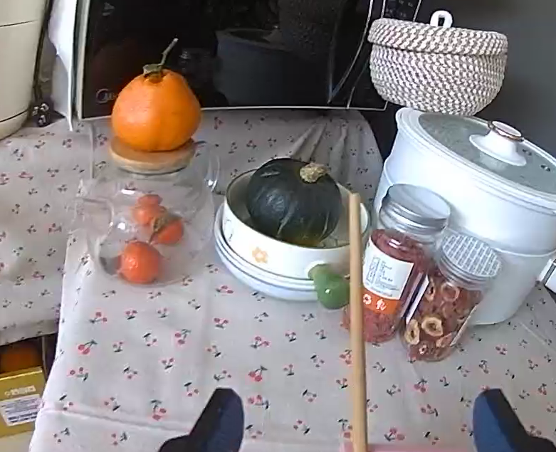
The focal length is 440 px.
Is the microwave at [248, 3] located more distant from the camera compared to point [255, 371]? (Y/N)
Y
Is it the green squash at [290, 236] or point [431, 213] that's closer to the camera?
Point [431, 213] sits closer.
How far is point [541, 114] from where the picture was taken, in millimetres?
594 millimetres from the camera.
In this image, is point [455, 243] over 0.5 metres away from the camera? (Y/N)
N
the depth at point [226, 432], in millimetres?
I'd say 96 millimetres.
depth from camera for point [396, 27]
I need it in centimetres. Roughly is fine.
Close to 43 centimetres.
